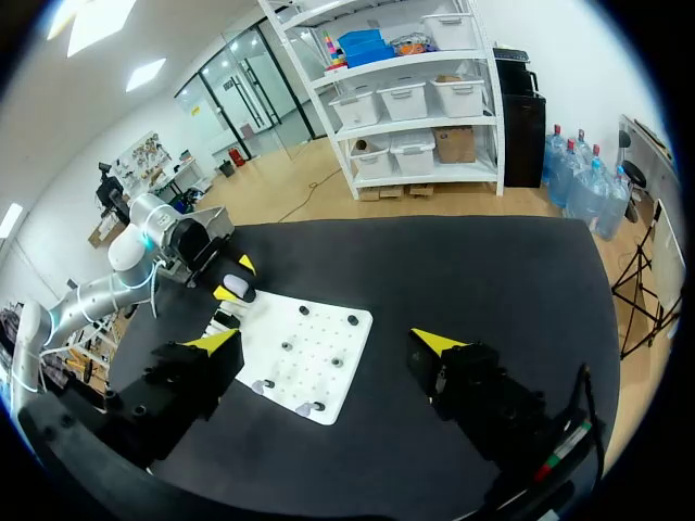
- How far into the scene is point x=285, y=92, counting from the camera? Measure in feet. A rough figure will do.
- approx. 10 ft
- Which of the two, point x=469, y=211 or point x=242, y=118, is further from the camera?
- point x=242, y=118
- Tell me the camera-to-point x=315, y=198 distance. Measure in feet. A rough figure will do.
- approx. 7 ft
